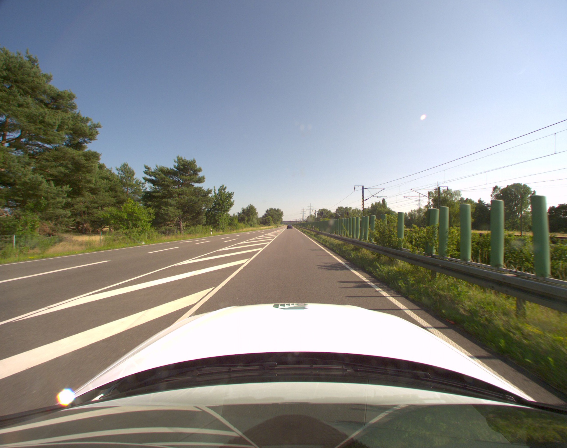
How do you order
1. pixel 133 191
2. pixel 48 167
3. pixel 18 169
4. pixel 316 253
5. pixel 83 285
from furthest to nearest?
pixel 133 191
pixel 48 167
pixel 18 169
pixel 316 253
pixel 83 285

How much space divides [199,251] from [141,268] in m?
5.01

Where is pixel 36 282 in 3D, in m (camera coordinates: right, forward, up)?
(-7.05, 5.96, -1.65)

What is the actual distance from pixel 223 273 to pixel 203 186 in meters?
27.4

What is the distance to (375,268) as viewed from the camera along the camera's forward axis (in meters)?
6.69

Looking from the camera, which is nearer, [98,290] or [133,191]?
[98,290]

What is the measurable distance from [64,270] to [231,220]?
44.6 m

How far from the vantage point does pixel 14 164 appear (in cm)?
1276

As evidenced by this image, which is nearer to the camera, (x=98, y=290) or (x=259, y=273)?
(x=98, y=290)

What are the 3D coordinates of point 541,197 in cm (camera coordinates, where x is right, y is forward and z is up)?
(387, 324, 38)

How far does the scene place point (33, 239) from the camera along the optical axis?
13.1m

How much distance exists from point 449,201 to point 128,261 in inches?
3128

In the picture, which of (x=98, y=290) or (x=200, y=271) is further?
(x=200, y=271)

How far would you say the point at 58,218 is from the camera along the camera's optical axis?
70.9 feet

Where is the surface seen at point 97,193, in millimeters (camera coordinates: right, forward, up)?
(-30114, 33613, 4527)

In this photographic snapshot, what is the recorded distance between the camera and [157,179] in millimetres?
29446

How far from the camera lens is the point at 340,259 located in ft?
29.9

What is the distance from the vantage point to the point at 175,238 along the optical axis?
26076 mm

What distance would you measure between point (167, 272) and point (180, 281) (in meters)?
1.41

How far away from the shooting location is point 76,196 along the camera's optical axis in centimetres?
2324

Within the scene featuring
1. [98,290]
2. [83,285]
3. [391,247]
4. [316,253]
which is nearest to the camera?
[98,290]

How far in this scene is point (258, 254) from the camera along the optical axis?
10.7 m

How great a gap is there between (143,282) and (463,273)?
24.8 ft
